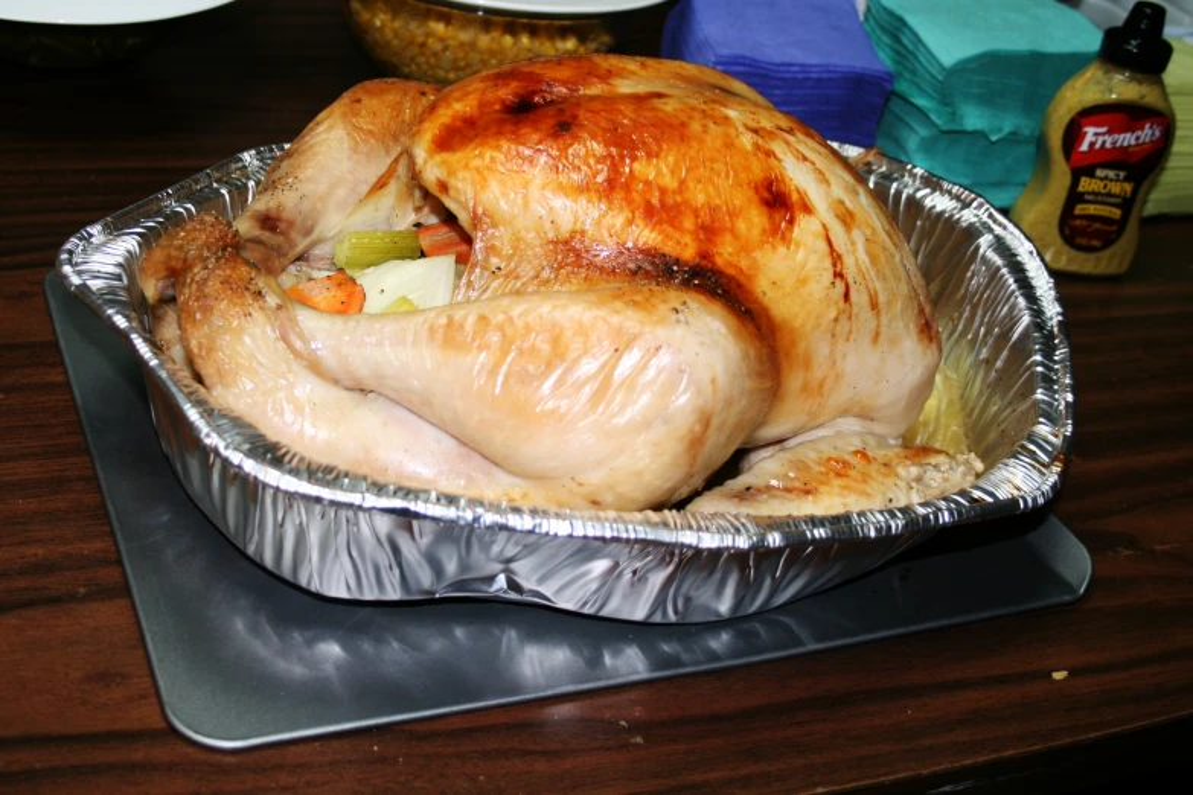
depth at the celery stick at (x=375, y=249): 30.0 inches
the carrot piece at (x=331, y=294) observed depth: 29.2 inches
